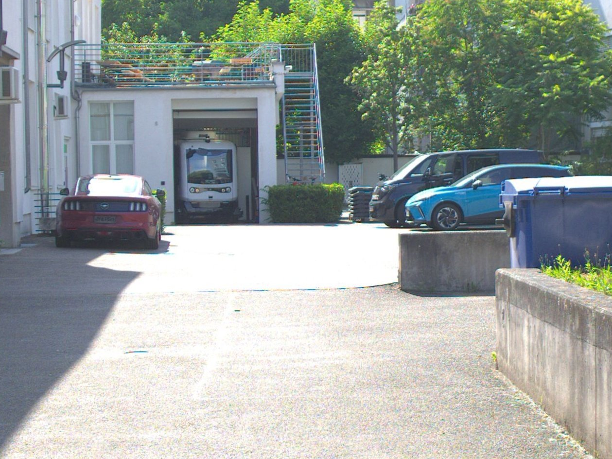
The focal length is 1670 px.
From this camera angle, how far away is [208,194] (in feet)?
161

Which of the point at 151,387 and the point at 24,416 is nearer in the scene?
the point at 24,416

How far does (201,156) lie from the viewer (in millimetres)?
49120

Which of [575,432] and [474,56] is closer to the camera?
[575,432]

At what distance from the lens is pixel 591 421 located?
8763 mm

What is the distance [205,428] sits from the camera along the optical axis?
32.7 feet

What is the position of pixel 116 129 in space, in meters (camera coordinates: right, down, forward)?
(-5.46, -2.88, 48.10)

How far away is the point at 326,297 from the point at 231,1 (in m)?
58.9

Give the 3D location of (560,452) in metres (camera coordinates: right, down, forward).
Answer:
(1.36, 1.18, 8.88)

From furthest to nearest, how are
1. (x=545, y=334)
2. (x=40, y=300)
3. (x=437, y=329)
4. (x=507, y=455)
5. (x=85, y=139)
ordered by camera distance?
(x=85, y=139) → (x=40, y=300) → (x=437, y=329) → (x=545, y=334) → (x=507, y=455)

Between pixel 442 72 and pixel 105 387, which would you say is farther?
pixel 442 72

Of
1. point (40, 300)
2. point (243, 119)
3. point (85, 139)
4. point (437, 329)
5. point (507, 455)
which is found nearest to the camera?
point (507, 455)

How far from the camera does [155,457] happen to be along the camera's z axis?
9067 millimetres

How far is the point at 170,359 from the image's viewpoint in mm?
13957

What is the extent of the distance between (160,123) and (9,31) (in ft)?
63.8

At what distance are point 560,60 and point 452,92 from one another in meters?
4.69

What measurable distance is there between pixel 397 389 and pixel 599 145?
135ft

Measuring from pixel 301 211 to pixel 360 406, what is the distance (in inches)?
1383

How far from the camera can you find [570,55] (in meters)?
52.2

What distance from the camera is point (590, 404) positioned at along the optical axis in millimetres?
8758

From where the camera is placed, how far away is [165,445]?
9.43 meters

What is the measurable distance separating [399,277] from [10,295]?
5.84m

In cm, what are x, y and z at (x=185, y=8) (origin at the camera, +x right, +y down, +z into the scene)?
(-537, -981, 7457)
